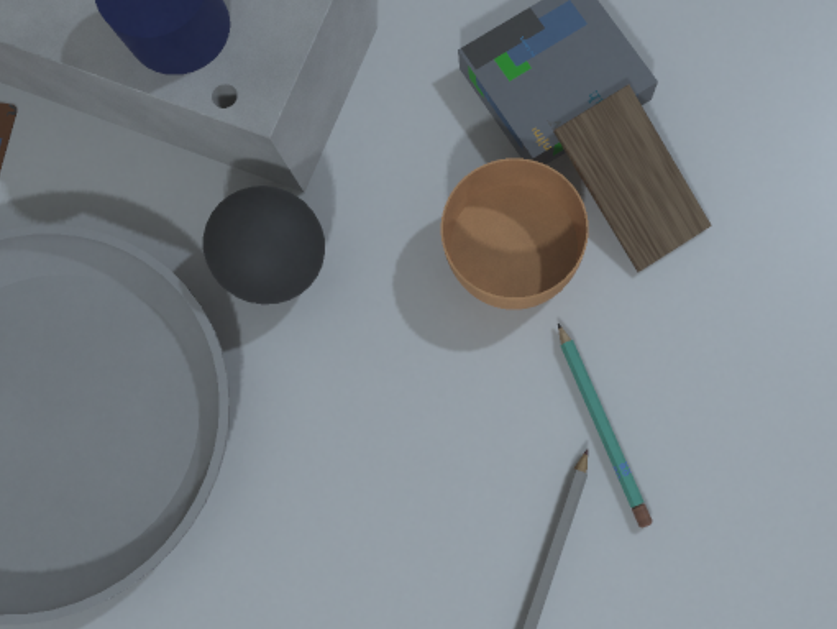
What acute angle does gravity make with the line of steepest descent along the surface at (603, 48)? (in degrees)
approx. 90°
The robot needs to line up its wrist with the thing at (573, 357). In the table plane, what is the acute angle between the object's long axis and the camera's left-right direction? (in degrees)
approx. 69°
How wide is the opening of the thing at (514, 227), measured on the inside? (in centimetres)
approx. 6.9 cm
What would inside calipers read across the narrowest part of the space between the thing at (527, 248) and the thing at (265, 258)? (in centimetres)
approx. 5.7 cm
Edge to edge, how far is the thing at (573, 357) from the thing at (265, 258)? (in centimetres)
approx. 12.0 cm
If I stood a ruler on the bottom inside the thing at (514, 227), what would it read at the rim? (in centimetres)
approx. 2.7 cm
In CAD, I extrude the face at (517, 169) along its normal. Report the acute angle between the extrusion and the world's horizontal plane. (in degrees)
approx. 3°
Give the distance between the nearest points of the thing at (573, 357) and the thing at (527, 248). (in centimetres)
approx. 1.3 cm
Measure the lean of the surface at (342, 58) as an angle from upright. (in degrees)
approx. 0°
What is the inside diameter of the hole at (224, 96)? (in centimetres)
approx. 1.2 cm
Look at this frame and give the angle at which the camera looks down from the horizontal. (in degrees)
approx. 76°
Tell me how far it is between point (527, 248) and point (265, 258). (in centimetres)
approx. 13.0 cm
